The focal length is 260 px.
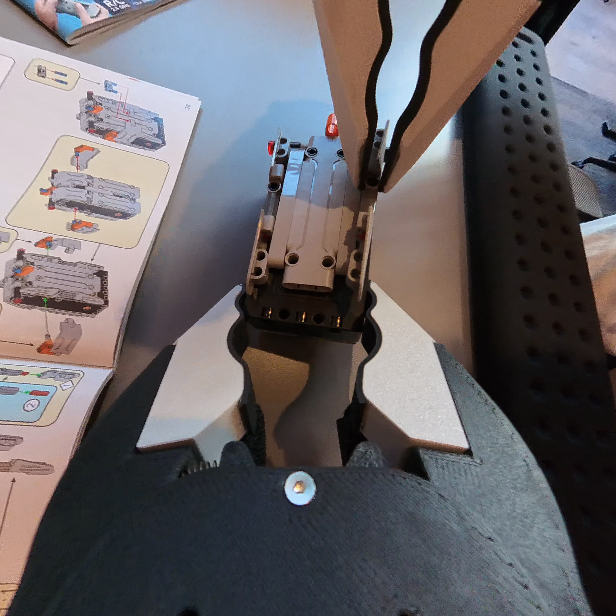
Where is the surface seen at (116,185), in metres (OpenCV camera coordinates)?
(-0.111, -0.071, 0.149)

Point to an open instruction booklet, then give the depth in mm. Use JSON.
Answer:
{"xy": [100, 206], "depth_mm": 143}

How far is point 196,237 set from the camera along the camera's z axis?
155 mm

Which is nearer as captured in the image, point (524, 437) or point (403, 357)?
point (403, 357)

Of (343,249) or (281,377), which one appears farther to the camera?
(281,377)

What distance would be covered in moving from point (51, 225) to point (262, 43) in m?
0.210

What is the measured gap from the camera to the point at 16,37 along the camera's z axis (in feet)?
0.525

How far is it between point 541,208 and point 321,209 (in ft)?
0.662

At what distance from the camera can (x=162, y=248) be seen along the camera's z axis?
0.149 m

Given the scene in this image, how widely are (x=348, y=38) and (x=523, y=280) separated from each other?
0.605ft

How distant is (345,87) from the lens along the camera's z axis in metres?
0.091

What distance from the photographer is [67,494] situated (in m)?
0.053

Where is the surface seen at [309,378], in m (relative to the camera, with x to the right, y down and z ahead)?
(0.001, 0.041, 0.151)

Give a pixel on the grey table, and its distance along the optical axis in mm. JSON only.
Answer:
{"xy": [233, 100], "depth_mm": 188}

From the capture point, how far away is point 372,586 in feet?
0.129

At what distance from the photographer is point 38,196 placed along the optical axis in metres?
0.137

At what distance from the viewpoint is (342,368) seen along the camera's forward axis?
0.515ft

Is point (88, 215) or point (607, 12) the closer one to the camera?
point (88, 215)

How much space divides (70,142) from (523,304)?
302 millimetres
